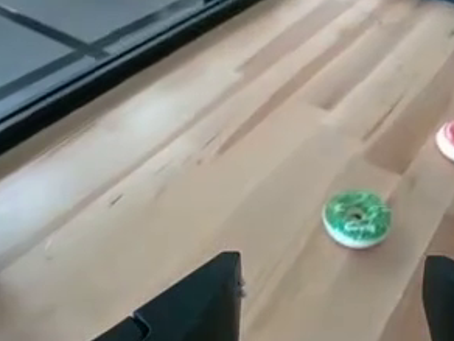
(1) Can you estimate how wide the mini green donut near column 358, row 212 actually is in meters?
Solution: 0.048 m
(2) Could you estimate how far the mini green donut near column 358, row 212 is from the camera in meters?
Solution: 0.359 m
